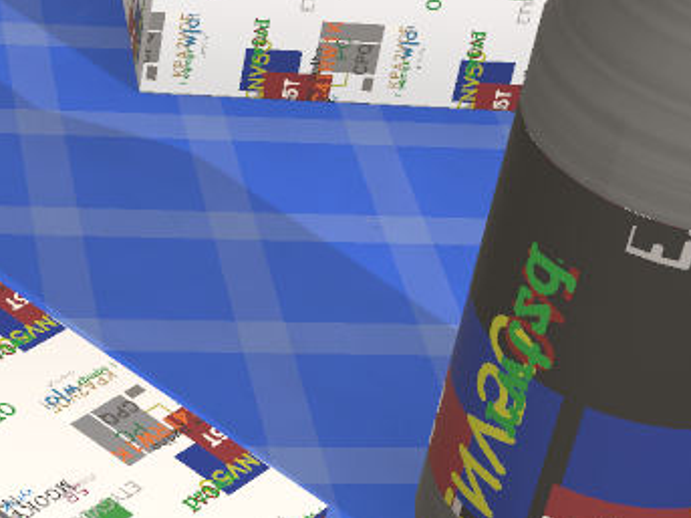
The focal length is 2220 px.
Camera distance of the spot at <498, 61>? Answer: 56.5 centimetres
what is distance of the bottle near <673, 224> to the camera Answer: 36.7 centimetres
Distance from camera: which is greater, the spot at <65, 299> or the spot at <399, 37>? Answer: the spot at <399, 37>
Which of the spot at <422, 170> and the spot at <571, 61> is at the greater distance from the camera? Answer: the spot at <422, 170>
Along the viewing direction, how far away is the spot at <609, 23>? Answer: 36.6 centimetres
